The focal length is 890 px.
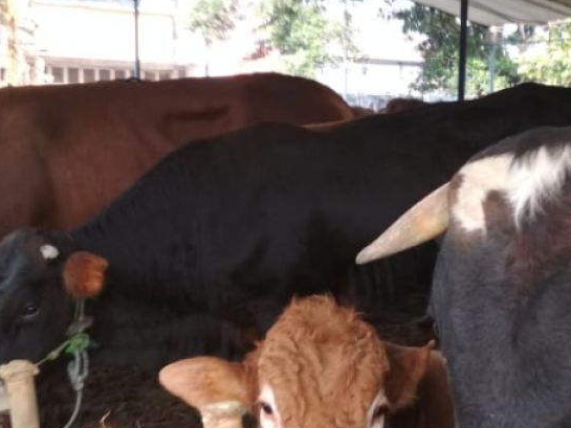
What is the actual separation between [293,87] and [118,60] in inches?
983

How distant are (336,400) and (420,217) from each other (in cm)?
77

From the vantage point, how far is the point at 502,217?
1.72 m

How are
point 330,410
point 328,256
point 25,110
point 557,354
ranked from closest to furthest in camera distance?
point 557,354, point 330,410, point 328,256, point 25,110

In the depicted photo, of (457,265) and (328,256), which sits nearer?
(457,265)

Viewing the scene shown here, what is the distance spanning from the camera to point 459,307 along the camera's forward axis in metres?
1.72

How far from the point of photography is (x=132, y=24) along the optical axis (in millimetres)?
32261

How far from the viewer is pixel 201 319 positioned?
4.99 metres

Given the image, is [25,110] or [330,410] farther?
[25,110]

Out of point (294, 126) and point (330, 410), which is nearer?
point (330, 410)

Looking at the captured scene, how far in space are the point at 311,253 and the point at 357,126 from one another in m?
0.94

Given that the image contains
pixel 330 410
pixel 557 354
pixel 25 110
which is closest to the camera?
pixel 557 354

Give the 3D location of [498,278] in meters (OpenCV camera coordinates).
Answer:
(0.41, 0.12, 1.67)

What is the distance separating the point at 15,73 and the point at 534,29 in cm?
1624

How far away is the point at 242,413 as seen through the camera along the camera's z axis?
7.18 feet

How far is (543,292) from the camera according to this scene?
1.62 m

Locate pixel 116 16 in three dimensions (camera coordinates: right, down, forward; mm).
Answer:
(-5755, -6791, 31530)

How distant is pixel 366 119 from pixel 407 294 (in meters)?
1.11

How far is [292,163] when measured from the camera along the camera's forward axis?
4.99 metres

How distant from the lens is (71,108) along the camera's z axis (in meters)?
6.57

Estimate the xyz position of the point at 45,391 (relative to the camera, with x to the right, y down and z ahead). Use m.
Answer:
(-1.27, 0.95, 4.80)

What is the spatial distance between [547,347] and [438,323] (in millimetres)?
304

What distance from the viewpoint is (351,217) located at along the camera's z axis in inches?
191
